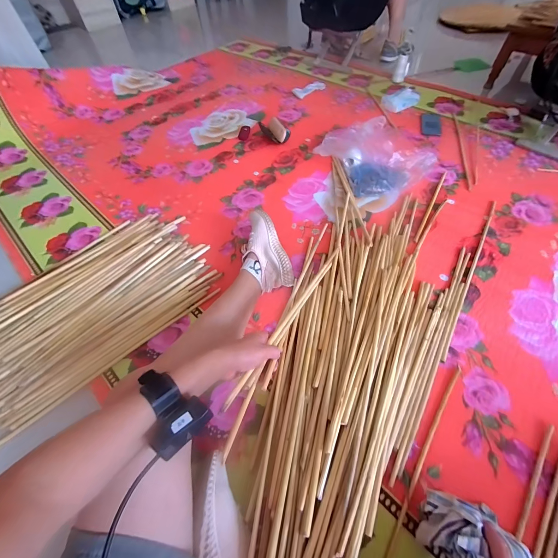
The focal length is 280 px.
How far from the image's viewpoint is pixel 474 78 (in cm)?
147.4

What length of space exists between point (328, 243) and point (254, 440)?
525 mm

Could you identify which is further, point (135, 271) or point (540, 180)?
point (540, 180)

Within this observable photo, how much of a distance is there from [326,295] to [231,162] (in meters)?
0.700

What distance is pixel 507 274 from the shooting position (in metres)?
0.709

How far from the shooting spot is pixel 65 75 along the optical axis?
138.6cm

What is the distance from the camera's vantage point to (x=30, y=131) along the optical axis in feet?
4.153

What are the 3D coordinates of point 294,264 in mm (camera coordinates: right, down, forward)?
(44, -41, 781)

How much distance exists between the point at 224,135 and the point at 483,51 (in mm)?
1779

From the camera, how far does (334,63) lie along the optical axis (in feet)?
5.217

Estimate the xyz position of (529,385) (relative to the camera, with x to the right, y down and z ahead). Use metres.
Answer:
(0.500, 0.213, 0.556)

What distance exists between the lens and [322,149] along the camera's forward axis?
1.025m

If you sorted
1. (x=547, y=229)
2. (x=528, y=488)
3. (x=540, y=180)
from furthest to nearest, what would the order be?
(x=540, y=180), (x=547, y=229), (x=528, y=488)

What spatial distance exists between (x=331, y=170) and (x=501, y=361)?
74.8 cm

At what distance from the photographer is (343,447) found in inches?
17.76

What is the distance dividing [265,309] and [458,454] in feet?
1.536

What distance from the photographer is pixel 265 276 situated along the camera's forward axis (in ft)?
2.234

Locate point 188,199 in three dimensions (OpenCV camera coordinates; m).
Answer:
(-0.315, -0.276, 0.969)

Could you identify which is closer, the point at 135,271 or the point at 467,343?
the point at 467,343

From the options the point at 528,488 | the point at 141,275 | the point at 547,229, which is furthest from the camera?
the point at 547,229

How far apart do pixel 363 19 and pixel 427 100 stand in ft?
1.778

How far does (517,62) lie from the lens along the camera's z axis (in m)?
1.678

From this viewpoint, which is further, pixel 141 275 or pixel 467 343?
pixel 141 275
